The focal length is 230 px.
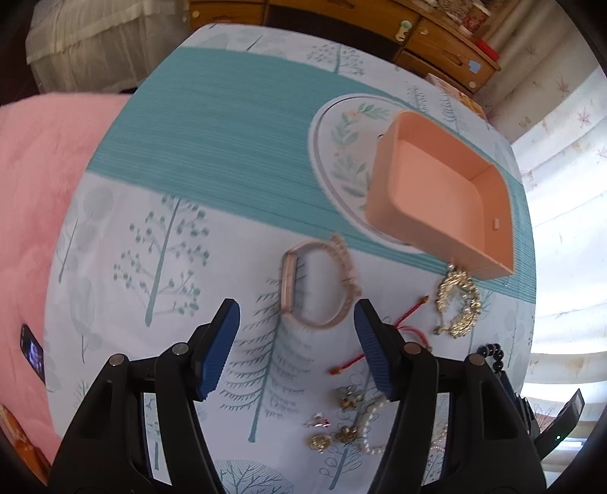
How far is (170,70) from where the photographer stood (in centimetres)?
20.9

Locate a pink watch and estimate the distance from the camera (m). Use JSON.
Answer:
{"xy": [315, 281], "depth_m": 0.173}

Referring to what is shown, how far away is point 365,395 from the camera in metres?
0.155

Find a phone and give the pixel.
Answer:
(32, 352)

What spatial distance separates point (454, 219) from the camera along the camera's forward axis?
21.4 centimetres

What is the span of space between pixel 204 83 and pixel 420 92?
0.310 metres

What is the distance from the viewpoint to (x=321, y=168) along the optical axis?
0.200 metres

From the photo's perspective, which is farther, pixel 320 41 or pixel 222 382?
pixel 320 41

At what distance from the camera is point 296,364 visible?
154 millimetres

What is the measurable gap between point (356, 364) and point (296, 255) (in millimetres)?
100

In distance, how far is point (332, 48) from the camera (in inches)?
10.50

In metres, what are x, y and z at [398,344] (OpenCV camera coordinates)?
(0.035, 0.037, 0.070)

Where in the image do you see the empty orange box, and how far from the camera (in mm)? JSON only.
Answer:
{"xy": [379, 182], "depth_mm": 177}

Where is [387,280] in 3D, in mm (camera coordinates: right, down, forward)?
(75, 35, 183)

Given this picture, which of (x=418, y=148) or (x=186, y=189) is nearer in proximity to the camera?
(x=186, y=189)

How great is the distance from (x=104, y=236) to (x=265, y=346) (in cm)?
16.5

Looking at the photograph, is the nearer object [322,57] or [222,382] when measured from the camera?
[222,382]

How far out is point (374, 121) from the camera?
0.756ft

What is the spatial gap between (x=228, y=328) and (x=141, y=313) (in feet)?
0.331

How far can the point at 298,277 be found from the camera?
17.2cm
